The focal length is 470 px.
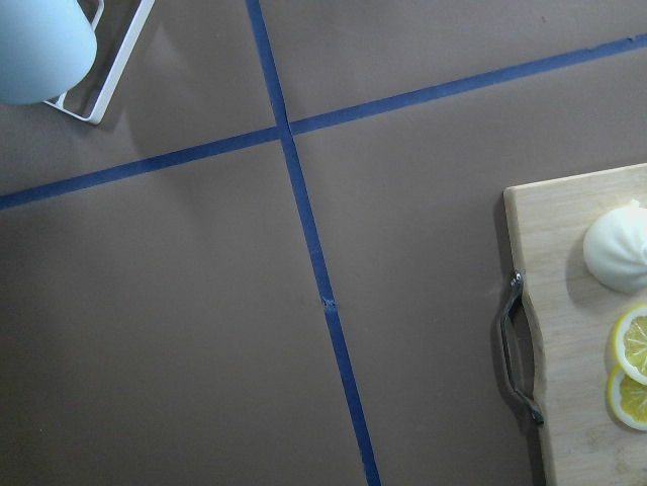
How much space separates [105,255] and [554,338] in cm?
33.6

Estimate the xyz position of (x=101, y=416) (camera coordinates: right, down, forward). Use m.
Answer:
(-0.169, 0.130, 0.358)

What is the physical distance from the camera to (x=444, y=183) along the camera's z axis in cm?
35.1

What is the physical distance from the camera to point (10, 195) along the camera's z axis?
349 mm

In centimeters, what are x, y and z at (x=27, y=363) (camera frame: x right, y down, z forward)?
(-22.5, 9.0, 35.6)

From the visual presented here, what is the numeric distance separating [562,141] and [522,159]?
0.108ft

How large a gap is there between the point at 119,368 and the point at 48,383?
0.185ft

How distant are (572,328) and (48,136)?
409 mm

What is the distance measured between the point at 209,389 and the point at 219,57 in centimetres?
24.7

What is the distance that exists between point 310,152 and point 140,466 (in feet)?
0.893

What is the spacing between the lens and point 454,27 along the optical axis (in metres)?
0.345

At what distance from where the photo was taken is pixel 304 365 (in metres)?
0.357

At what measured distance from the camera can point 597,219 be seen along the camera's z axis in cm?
32.8

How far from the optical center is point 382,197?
351 mm

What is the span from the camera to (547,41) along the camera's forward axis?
34.6 centimetres

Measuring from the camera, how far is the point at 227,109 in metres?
0.346

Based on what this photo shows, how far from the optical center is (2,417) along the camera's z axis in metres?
0.358

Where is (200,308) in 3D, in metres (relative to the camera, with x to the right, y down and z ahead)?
(-0.093, 0.047, 0.354)
